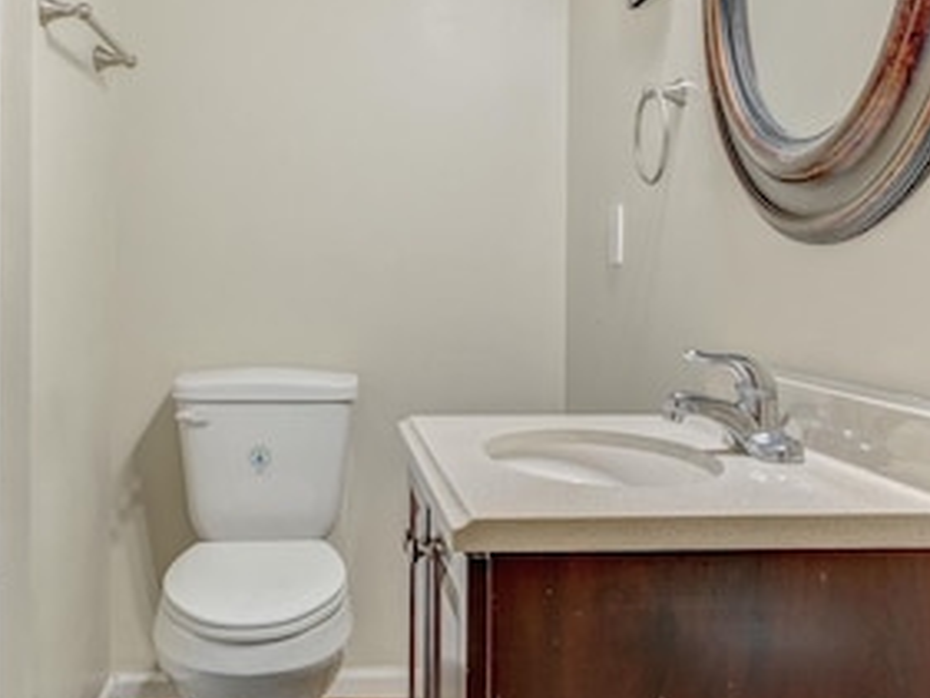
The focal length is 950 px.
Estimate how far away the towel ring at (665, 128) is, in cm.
171.0
